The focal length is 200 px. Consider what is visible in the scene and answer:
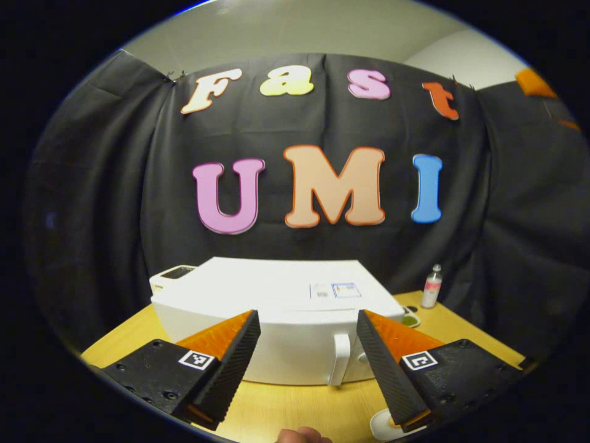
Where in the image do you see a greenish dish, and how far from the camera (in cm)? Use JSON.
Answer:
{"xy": [409, 320], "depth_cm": 47.9}

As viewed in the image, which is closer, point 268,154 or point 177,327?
point 177,327

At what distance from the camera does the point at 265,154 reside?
0.67m

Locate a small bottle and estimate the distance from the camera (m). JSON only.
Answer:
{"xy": [431, 286], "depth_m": 0.515}

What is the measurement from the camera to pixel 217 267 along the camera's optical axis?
42.4 centimetres

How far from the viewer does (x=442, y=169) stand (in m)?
0.60

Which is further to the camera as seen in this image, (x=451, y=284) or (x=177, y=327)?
(x=451, y=284)

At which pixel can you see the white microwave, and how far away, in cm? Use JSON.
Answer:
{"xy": [280, 308], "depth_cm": 25.7}

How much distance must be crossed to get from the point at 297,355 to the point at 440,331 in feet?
1.59

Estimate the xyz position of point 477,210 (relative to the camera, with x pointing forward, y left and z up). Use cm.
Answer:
(58.2, -79.1, 6.3)

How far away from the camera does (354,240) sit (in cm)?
65.7

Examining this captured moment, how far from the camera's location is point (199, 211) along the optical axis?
0.71 meters

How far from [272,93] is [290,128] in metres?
0.23

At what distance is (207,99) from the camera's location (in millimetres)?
675

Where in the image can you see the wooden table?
(292,409)

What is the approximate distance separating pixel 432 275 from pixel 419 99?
32.89 inches

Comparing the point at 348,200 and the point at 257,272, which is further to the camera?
the point at 348,200

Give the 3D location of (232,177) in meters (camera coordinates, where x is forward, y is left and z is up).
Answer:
(0.690, 0.233, 0.185)

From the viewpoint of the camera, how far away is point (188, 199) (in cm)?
71.5

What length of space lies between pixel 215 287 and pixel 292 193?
17.61 inches

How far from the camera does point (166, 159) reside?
700 millimetres
